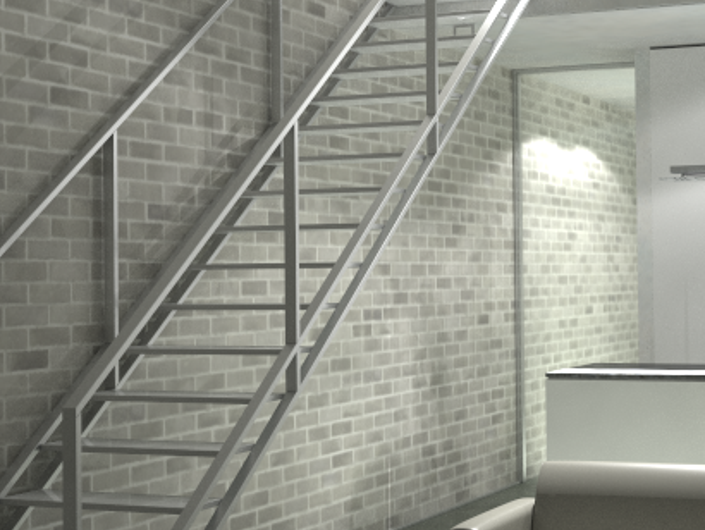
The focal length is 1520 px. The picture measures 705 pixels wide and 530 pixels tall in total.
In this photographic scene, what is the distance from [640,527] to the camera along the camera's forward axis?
20.4 feet

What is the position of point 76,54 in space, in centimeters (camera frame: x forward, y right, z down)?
(634, -112, -86)

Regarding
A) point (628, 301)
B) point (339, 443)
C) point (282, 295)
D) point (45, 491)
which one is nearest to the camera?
point (45, 491)

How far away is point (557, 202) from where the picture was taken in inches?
427

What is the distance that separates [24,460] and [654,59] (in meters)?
5.51

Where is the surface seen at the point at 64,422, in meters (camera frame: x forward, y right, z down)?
(4.80, -0.88, 0.48)

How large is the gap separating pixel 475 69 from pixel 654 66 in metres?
2.34

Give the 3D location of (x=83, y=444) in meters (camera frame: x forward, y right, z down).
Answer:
(5.96, -1.02, 0.69)

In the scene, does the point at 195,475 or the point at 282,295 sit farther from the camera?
the point at 282,295

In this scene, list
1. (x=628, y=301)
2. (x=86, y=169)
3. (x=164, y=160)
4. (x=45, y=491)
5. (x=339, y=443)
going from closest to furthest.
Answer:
(x=45, y=491), (x=86, y=169), (x=164, y=160), (x=339, y=443), (x=628, y=301)

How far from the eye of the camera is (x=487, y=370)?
10480 millimetres

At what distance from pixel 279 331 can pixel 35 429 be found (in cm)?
198

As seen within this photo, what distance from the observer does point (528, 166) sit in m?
10.9

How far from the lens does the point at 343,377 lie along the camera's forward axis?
334 inches

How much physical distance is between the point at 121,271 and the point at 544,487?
2.02m

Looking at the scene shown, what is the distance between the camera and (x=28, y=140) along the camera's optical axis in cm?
606

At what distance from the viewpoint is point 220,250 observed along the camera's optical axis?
24.1ft

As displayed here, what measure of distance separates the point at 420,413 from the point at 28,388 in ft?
12.5

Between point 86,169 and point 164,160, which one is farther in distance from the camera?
point 164,160

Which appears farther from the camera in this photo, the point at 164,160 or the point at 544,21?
the point at 544,21

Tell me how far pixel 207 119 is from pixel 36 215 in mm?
1450

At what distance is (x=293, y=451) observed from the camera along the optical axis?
7959mm

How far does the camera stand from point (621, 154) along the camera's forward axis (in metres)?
10.6
